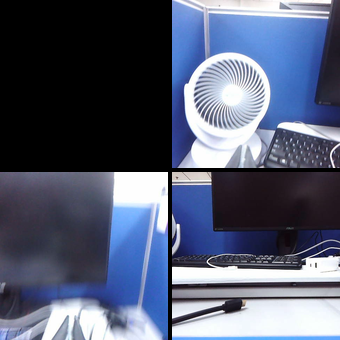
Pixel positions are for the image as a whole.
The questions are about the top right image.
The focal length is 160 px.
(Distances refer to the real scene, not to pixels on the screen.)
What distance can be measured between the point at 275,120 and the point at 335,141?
24.0cm

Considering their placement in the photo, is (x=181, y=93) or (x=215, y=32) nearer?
(x=181, y=93)

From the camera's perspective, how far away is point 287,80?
596mm

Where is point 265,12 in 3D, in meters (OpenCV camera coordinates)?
(0.032, -0.251, 0.556)

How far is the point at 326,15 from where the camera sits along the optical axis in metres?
0.542

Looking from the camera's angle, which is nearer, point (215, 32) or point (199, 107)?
point (199, 107)

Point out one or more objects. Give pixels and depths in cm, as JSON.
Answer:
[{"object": "fan", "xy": [229, 96], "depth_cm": 36.1}]

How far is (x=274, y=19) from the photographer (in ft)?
1.814

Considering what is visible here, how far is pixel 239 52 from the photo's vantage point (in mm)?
589

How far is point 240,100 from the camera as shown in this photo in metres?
0.371

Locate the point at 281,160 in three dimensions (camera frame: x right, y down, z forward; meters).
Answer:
(0.062, 0.188, 0.389)

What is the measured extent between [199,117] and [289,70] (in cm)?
36.5

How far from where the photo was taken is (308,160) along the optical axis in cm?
38.6

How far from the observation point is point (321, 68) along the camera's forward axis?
0.422 m

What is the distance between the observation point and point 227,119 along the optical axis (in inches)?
14.69

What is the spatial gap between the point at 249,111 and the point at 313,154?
0.199m

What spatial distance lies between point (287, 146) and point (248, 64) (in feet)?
0.797
